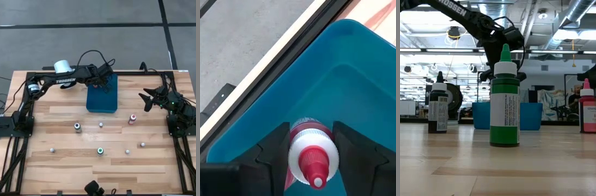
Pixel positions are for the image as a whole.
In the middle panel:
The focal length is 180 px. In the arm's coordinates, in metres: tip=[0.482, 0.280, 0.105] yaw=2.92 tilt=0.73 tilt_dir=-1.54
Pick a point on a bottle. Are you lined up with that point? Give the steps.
Bottle: at (309, 150)
Where the gripper would land if it went straight down: (313, 130)
Gap right in the picture ≈ 0.000 m
Gap up in the picture ≈ -0.013 m
Picture right, in the arm's axes = (cos(yaw), sin(yaw)) = (cos(2.92), sin(2.92)) = (-0.976, 0.220)
Picture up, in the arm's axes = (-sin(yaw), cos(yaw)) = (-0.220, -0.976)
Move = gap right × picture right + gap up × picture up = 0.000 × (-0.976, 0.220) + (-0.013) × (-0.220, -0.976) = (0.003, 0.013) m
Goal = tip + move = (0.482, 0.280) + (0.003, 0.013) = (0.485, 0.293) m
Length of the move = √(0.003² + 0.013²) = 0.013 m
Lined up (within 0.02 m)? 0.013 < 0.02, so yes
